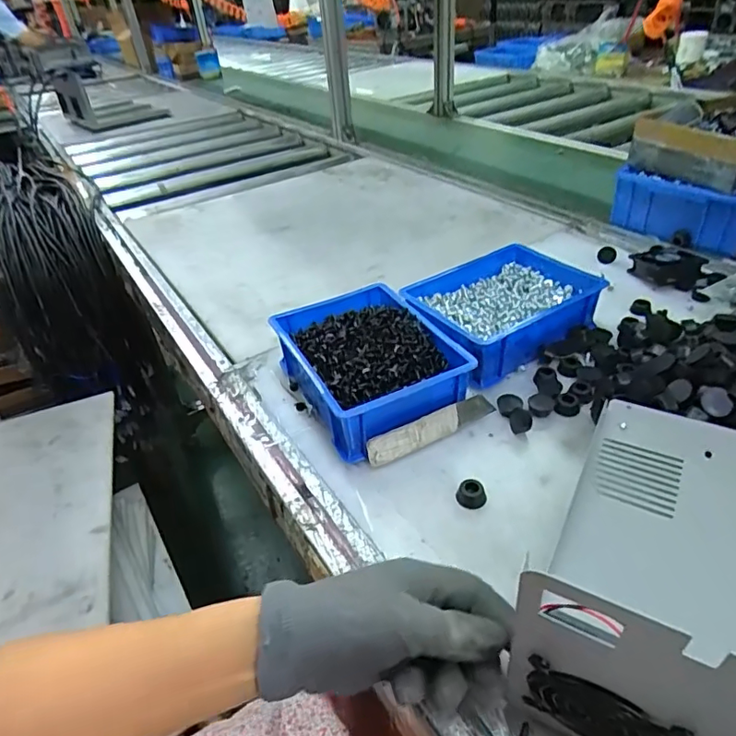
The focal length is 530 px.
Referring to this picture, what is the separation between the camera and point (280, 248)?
876 mm

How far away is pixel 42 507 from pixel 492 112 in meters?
1.616

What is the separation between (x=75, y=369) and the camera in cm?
105.6

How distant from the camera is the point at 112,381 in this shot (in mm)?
1079

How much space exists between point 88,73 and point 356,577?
244.1 cm

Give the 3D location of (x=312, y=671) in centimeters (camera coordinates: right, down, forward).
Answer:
(-3.0, 16.4, 28.4)

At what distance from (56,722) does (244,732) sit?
220 millimetres

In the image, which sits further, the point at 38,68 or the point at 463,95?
the point at 38,68

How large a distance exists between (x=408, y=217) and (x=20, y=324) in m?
0.770

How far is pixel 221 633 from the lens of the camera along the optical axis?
0.966 feet

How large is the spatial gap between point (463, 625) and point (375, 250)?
649 millimetres

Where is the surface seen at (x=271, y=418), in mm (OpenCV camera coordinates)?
(-100, 52, 546)

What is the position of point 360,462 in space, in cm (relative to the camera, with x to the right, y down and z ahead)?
(-0.7, 8.6, 47.8)

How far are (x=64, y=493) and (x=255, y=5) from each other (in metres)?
1.411

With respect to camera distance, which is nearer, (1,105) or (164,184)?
(164,184)

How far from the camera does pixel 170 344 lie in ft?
2.313

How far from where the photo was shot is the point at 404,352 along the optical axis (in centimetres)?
50.5

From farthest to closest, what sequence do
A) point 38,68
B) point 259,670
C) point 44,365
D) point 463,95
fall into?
point 38,68 > point 463,95 > point 44,365 > point 259,670

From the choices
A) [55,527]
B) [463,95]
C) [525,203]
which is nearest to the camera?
[55,527]

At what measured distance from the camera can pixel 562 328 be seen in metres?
0.577

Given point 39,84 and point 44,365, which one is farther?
point 39,84

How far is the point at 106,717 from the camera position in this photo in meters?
0.280

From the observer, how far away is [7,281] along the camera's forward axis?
0.987 m
